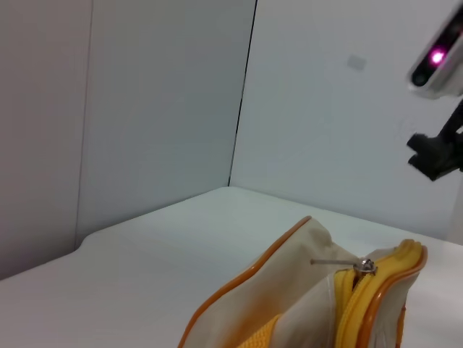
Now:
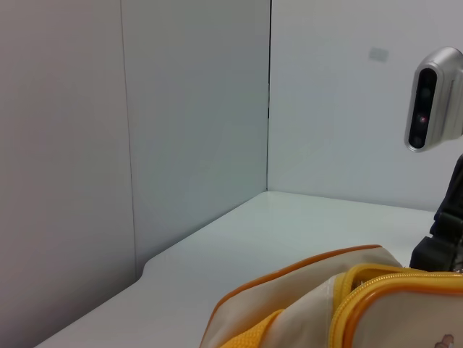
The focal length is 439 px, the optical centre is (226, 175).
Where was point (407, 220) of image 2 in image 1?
[362, 230]
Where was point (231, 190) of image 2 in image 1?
[191, 177]
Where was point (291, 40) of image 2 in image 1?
[273, 36]
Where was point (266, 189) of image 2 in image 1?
[228, 184]
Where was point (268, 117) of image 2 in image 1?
[239, 111]
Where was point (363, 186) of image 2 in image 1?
[324, 192]
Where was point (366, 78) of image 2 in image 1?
[341, 84]
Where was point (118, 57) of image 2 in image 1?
[84, 11]
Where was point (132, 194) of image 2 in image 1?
[81, 161]
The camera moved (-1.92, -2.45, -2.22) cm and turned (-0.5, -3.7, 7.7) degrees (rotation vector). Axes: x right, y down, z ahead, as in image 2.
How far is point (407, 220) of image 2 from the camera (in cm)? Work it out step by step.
Same point in image 1: (362, 230)
Lens distortion: small
With the camera's turn undone = (362, 230) rotated by (0.5, 3.7, -7.7) degrees = (400, 206)
Disparity in y = 206 - 220 = -14 px
Pixels from centre = 206 - 175 = 31 px
Depth = (focal length * move down - pixels from centre * move ahead) / disparity = (439 * (-2.45) - 31 * (-2.22)) / (-14) = (-1075.55 - (-68.82)) / (-14) = -1006.73 / (-14) = 71.9 cm
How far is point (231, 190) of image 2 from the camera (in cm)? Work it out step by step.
Same point in image 1: (191, 177)
Lens distortion: small
With the camera's turn undone = (191, 177) rotated by (0.5, 3.7, -7.7) degrees = (220, 176)
Disparity in y = 176 - 190 = -14 px
Pixels from centre = 176 - 175 = 1 px
Depth = (focal length * move down - pixels from centre * move ahead) / disparity = (439 * (-2.45) - 1 * (-2.22)) / (-14) = (-1075.55 - (-2.22)) / (-14) = -1073.33 / (-14) = 76.7 cm
